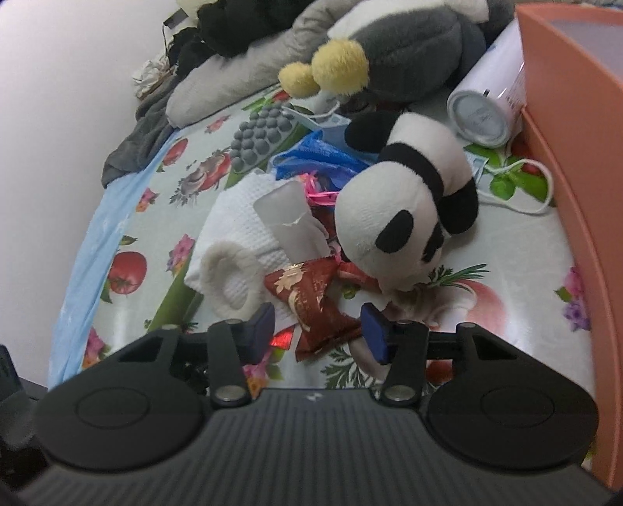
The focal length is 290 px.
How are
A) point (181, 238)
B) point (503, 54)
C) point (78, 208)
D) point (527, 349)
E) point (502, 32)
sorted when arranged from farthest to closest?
point (78, 208), point (181, 238), point (502, 32), point (503, 54), point (527, 349)

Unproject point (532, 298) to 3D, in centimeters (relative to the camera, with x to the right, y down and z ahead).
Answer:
(13.2, 3.4, 13.8)

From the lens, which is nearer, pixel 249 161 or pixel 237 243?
pixel 237 243

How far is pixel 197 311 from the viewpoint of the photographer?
264 mm

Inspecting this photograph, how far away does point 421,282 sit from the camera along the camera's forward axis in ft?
0.60

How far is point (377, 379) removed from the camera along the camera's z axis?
0.532ft

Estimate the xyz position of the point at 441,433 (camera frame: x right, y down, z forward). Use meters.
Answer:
(0.026, 0.039, 0.045)

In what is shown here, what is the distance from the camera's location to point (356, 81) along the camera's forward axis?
0.20m

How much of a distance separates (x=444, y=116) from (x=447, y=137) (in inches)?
4.79

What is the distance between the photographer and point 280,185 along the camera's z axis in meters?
0.20

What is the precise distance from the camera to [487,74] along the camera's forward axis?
0.17m

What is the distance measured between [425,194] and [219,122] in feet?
1.44

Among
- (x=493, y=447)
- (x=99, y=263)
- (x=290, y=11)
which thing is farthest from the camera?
(x=99, y=263)

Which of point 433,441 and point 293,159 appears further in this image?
point 293,159

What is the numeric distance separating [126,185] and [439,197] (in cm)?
70.9

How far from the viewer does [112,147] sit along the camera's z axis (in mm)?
1246

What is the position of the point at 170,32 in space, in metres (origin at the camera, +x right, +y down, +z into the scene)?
(-0.966, -1.397, 1.365)

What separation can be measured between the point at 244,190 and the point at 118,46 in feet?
6.20

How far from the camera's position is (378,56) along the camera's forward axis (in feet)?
0.61

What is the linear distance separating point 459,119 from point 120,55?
1950 millimetres

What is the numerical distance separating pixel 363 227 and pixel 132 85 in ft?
6.33

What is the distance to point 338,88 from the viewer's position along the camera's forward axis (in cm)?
21.2
